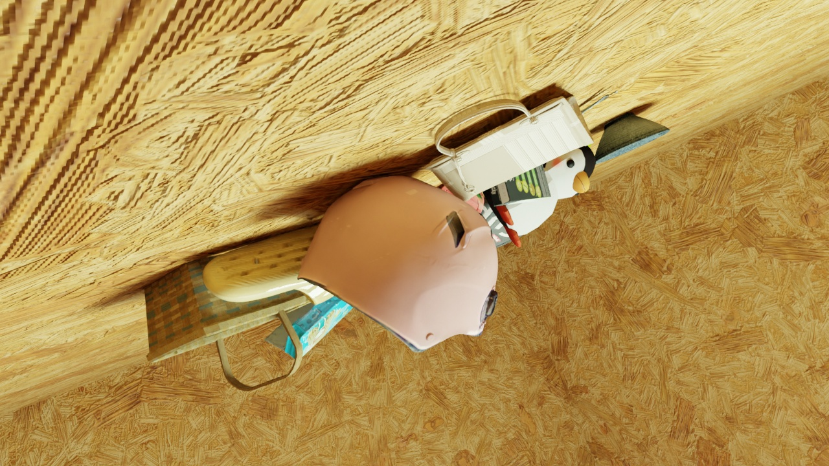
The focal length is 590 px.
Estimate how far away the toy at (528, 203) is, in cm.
98.4
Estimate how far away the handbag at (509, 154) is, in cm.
65.2
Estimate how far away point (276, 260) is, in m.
0.771
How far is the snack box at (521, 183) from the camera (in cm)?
83.9
